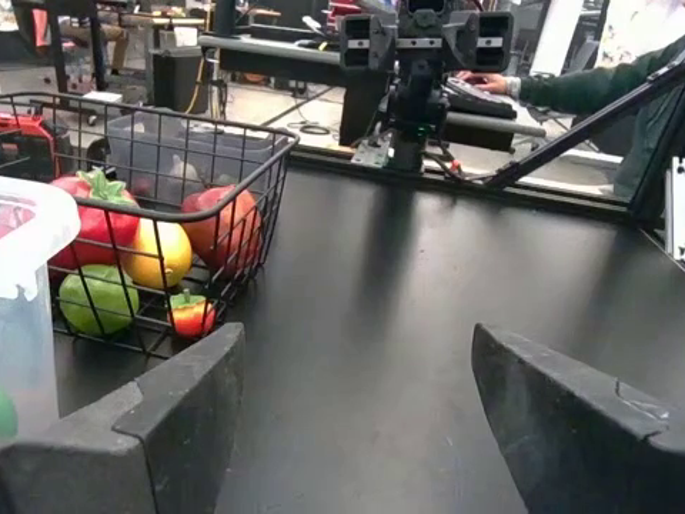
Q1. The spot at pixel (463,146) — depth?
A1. It's about 1.100m away.

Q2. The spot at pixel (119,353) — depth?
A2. It's about 0.314m away.

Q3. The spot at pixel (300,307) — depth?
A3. It's about 0.394m away.

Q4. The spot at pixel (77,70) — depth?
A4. It's about 4.326m away.

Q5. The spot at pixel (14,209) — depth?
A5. It's about 0.172m away.

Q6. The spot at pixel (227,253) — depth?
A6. It's about 0.360m away.

